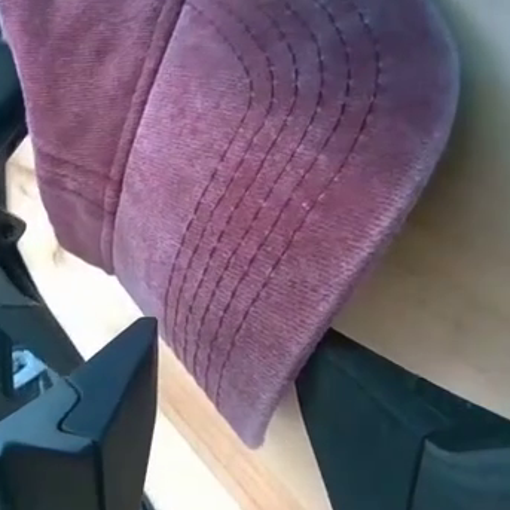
**Along the tool's pointing axis, how far past the tip is the hat?**
0.7 centimeters

**Is the gripper lined up with the hat to within 2 centimeters? True or false?**
false

